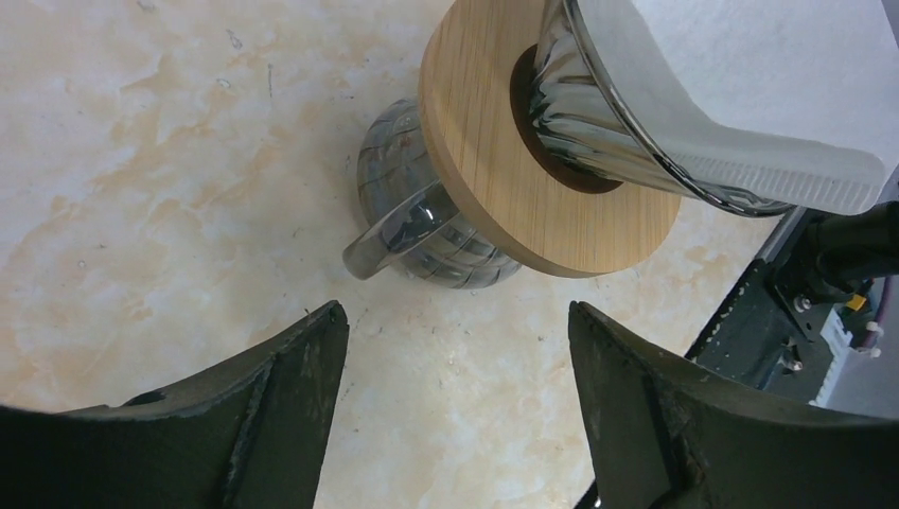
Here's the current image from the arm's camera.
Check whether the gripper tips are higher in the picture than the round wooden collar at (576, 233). No.
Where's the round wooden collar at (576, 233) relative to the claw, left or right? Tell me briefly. Right, I think.
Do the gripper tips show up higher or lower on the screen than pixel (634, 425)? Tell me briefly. In the image, the gripper tips appear higher than pixel (634, 425).
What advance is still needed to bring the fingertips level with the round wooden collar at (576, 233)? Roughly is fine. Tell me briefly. 0.03 m or so.
